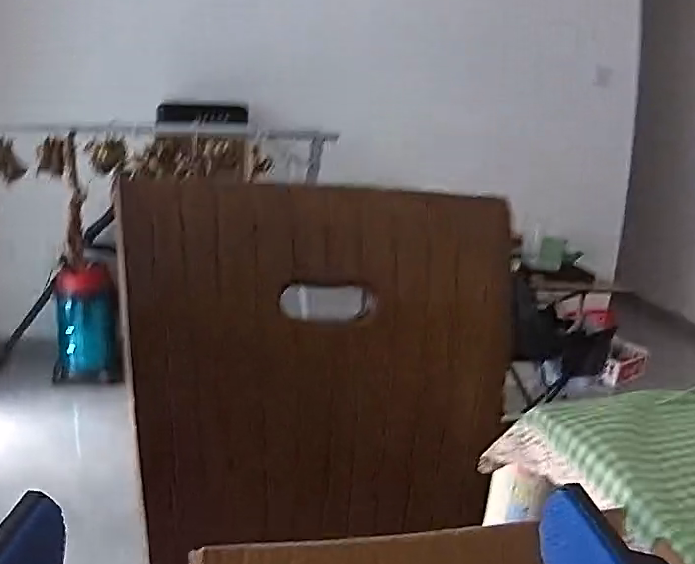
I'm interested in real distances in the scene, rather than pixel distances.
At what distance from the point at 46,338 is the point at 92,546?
1.385 m

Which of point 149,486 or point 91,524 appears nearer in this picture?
point 149,486

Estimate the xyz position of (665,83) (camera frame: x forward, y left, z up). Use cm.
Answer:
(364.3, -220.3, 138.9)

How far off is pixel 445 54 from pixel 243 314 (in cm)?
213.0

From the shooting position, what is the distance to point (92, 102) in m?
2.077

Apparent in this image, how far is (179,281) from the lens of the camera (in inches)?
20.91

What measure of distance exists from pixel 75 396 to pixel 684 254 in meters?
3.620

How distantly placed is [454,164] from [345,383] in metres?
2.075

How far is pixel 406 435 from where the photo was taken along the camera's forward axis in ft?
1.982

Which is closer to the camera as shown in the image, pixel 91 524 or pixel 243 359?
pixel 243 359

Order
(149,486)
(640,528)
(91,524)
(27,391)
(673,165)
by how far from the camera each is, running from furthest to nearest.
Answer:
(673,165) > (27,391) > (91,524) > (149,486) > (640,528)

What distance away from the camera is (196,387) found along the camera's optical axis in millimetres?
536

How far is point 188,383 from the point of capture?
0.533 metres

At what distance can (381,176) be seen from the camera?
245.0cm

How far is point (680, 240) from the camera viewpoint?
3.618 m

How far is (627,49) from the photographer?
2.599 m

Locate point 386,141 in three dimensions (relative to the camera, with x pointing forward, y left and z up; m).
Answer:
(2.418, -0.161, 0.569)

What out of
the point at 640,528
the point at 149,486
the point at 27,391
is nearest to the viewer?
the point at 640,528

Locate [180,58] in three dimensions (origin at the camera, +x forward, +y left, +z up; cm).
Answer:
(212.4, 61.0, 84.6)

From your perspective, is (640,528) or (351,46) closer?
(640,528)

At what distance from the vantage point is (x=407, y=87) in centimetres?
238.0

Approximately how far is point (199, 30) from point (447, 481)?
2005 mm

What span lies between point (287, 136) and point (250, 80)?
0.697 meters
